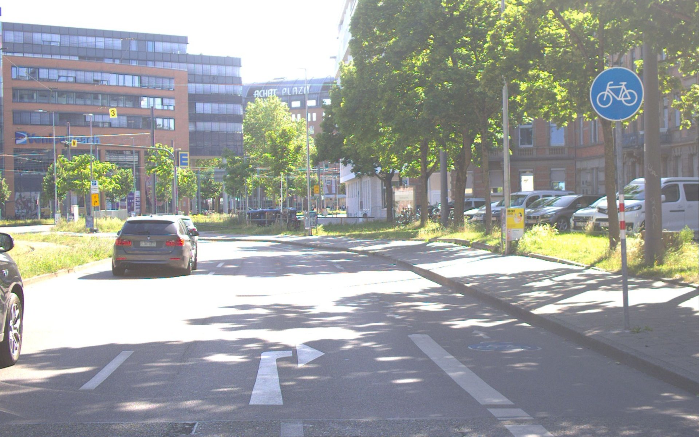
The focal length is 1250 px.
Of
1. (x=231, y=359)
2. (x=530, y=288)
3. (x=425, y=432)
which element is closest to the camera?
(x=425, y=432)

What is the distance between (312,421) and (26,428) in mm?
2049

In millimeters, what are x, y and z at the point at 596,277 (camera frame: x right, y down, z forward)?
(4660, 1182, 23350)

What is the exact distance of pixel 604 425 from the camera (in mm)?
8963

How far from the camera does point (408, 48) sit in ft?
137

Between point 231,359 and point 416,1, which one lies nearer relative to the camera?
point 231,359

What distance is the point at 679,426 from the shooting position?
29.1 feet

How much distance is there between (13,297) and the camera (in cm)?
1175

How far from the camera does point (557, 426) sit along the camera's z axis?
8844mm

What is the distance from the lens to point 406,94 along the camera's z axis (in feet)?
145

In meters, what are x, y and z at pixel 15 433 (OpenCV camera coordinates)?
(-2.29, 1.51, 8.62)

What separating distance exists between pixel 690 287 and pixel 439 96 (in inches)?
844

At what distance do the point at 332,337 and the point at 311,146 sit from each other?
189 feet

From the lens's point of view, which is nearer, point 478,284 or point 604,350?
point 604,350

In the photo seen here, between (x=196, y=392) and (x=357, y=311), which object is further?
(x=357, y=311)

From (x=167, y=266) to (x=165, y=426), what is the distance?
63.0ft

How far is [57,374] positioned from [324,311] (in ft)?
25.7

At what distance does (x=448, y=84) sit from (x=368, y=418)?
3169 cm

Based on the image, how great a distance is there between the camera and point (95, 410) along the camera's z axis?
9.58 metres

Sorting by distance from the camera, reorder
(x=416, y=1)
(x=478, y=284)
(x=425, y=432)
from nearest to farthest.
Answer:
(x=425, y=432) → (x=478, y=284) → (x=416, y=1)

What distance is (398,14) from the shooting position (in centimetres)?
4417

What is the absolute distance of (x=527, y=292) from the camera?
68.1ft

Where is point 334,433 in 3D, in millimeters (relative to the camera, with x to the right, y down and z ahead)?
(-89, 1498, 8577)
